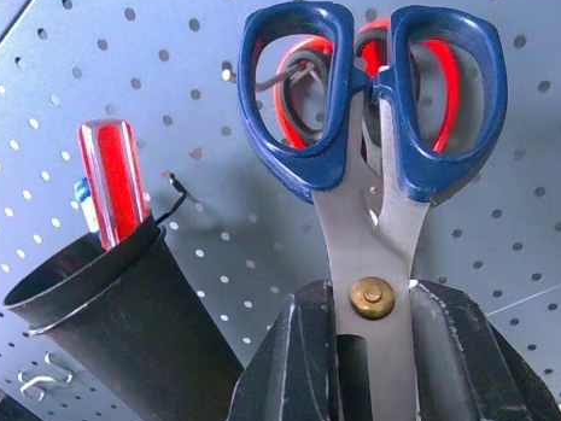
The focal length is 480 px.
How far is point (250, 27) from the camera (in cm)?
11.1
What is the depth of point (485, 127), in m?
0.10
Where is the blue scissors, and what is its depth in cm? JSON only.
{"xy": [372, 235], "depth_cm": 10.1}
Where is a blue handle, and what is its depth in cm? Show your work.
Pixel: (310, 169)
Opposite edges: (240, 102), (349, 102)
Size in pixels = 349 - 240 = 109 px
Physical size ≈ 2.5 cm
Distance from the camera = focal length · physical size / size in pixels = 480 · 2.5 / 109 = 11.0 cm
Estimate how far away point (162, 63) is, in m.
0.25
